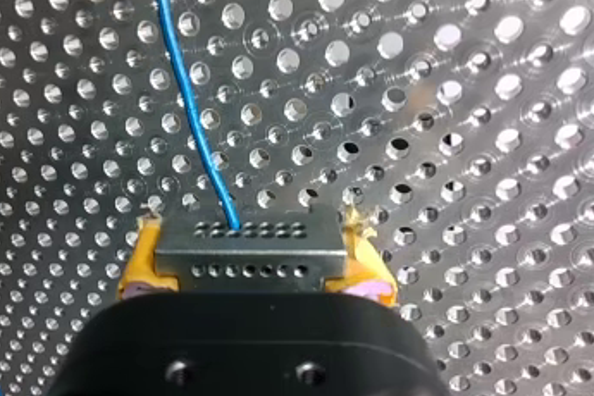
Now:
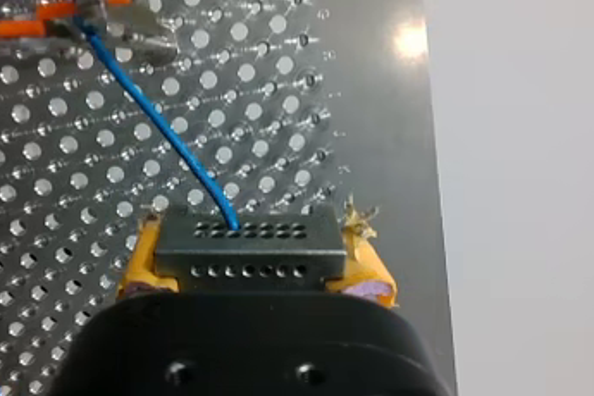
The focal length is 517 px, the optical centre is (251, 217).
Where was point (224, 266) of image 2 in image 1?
moved
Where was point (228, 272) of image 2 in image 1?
moved
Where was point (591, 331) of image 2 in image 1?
out of view
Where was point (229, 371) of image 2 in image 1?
on the gripper
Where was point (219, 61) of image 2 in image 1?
out of view
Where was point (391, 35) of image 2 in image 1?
out of view
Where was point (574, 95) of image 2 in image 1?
out of view
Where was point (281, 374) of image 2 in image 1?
on the gripper
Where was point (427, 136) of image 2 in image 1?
out of view
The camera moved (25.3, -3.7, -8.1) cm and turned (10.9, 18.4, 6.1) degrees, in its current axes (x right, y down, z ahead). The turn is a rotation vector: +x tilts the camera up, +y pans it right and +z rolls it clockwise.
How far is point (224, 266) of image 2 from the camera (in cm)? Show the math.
In image 1: it moved, so can't triangulate
Depth by eye ≈ 12.3 cm
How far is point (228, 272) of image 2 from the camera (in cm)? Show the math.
In image 1: it moved, so can't triangulate
Depth by eye ≈ 12.4 cm
